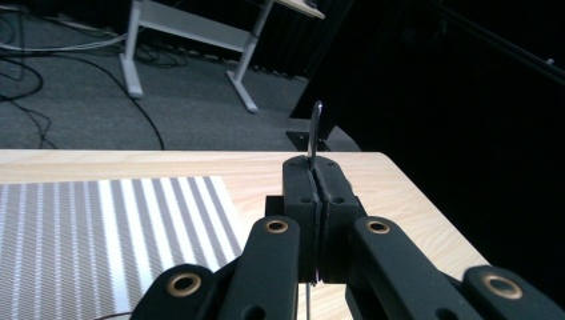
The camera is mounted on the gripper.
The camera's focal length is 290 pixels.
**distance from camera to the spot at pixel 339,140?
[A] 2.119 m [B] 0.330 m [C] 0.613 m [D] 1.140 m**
A

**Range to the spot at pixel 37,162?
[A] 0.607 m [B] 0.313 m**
B

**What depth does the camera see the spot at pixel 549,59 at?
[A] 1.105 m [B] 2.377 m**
A

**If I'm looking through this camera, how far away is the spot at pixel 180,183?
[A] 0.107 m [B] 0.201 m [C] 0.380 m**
C

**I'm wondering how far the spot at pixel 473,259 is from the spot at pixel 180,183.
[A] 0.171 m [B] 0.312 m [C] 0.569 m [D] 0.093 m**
C

